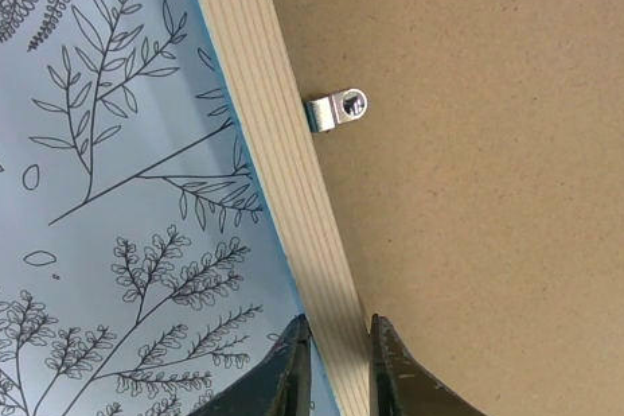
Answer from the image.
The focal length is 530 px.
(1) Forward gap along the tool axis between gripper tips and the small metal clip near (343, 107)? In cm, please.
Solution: Estimated 3.3 cm.
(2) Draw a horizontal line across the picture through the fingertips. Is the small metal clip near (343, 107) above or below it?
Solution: The small metal clip near (343, 107) appears above the fingertips in the picture.
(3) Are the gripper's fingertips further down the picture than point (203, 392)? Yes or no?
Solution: No.
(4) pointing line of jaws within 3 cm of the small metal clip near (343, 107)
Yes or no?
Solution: no
